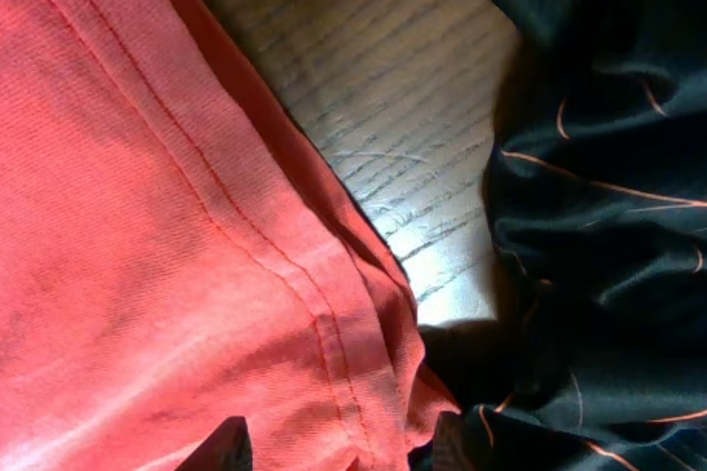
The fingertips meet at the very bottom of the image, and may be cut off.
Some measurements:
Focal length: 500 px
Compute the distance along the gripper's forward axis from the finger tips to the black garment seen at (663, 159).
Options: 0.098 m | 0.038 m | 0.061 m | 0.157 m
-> 0.038 m
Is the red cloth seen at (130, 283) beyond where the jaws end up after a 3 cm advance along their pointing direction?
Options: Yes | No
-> Yes
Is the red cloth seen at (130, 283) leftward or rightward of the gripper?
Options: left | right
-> left
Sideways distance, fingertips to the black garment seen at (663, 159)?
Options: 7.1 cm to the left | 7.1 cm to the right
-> 7.1 cm to the right
